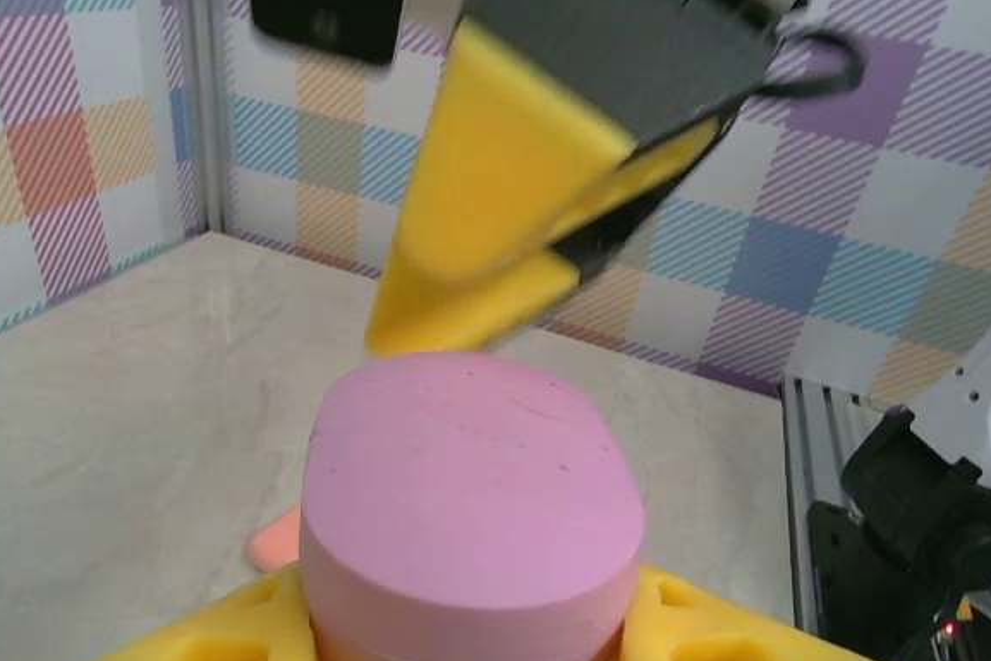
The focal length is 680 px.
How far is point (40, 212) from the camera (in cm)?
66.4
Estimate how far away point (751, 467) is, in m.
0.60
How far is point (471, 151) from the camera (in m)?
0.11
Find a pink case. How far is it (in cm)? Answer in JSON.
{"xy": [471, 507], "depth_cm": 6.8}
